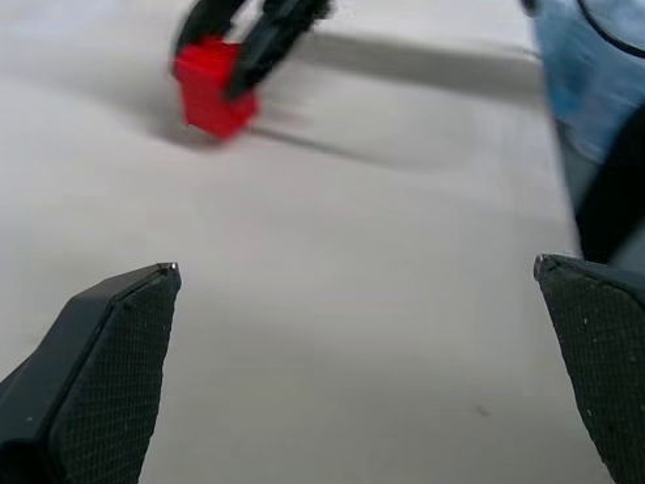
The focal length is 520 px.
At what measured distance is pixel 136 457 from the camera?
0.077 m

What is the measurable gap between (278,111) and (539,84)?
19.6cm

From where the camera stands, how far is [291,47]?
281mm

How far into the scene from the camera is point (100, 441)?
65 mm

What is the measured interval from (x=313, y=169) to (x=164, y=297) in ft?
0.635

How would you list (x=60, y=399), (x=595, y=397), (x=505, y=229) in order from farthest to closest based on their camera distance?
(x=505, y=229) > (x=595, y=397) > (x=60, y=399)

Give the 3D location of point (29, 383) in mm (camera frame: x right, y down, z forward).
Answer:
(-35, 17, 61)

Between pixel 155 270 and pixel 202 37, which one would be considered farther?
pixel 202 37

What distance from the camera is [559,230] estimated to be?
0.825 ft

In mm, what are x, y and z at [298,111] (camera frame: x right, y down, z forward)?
(-15, -81, 323)

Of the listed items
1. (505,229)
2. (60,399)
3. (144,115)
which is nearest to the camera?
(60,399)

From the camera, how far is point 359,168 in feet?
0.926

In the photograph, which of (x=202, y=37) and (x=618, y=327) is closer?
(x=618, y=327)

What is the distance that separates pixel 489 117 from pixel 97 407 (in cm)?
31.7

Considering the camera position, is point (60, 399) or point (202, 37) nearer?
point (60, 399)

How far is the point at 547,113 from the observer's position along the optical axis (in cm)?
34.3

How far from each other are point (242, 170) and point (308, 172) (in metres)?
0.035

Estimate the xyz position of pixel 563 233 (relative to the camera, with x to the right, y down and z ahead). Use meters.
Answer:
(0.116, -0.004, 0.250)

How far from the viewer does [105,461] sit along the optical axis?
0.066 metres

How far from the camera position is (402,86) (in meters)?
0.356

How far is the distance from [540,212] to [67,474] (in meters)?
0.250

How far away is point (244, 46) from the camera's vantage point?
0.898 feet

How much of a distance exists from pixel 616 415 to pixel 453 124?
267mm
